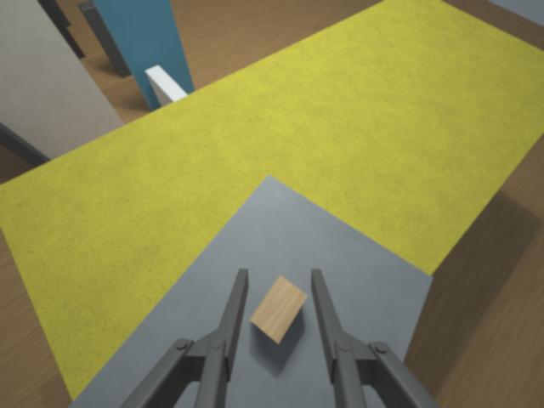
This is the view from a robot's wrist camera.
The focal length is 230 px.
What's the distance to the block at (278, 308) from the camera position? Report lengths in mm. Estimated at 394 millimetres.
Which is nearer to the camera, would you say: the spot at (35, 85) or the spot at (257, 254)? Looks like the spot at (257, 254).
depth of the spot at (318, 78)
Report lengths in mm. 772 millimetres or so.
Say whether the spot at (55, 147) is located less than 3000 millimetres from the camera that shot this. yes
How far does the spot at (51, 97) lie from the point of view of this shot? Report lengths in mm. It's 1276 millimetres away.
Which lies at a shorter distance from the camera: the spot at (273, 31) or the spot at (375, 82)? Looks like the spot at (375, 82).
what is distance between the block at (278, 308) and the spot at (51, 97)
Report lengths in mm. The distance is about 1721 millimetres.
